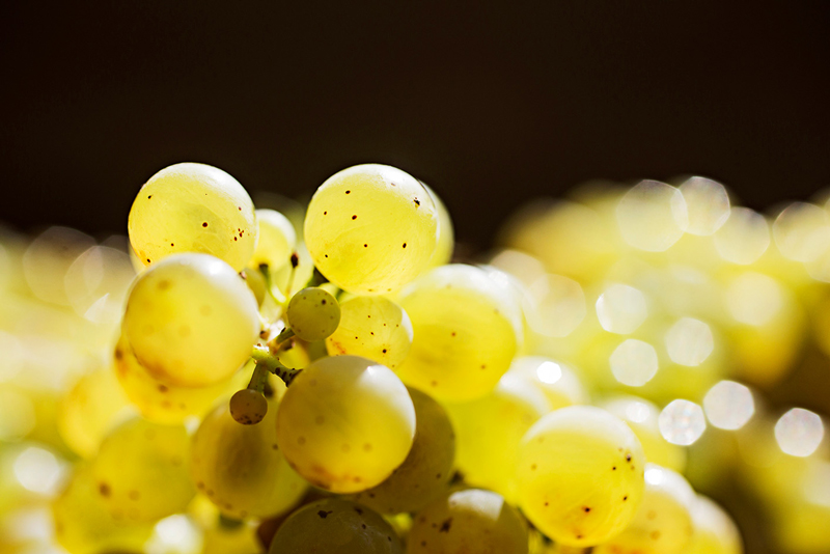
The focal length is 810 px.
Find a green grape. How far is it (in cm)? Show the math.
Pixel: (580, 475)
Edges: (579, 406), (581, 545)
Apparent size = √((581 - 579)² + (545 - 406)²) = 139 px
Real size ≈ 1.6 cm
Distance = focal length · real size / apparent size = 810 · 1.6 / 139 = 9.3 cm
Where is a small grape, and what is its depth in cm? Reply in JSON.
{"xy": [313, 313], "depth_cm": 8.0}
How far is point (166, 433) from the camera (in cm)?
10.5
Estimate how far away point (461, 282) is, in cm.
10.0
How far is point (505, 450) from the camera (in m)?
0.105
